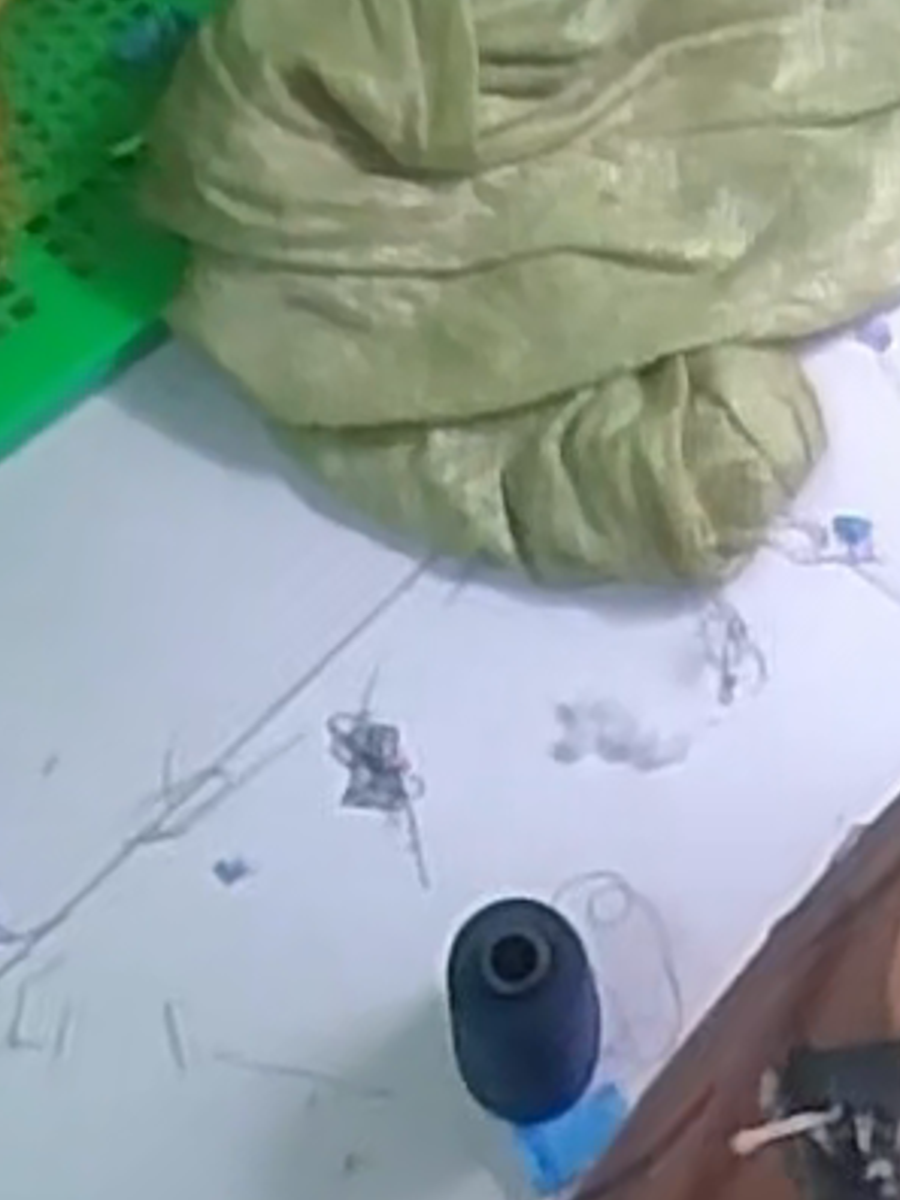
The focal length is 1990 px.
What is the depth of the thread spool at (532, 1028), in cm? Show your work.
Endpoints: (522, 898), (522, 1129)
True span ≈ 8.7 cm
Span in pixels = 1129 - 898 = 231 px
Distance from the camera = focal length × true span / span in pixels = 1990 × 8.7 / 231 = 74.9 cm
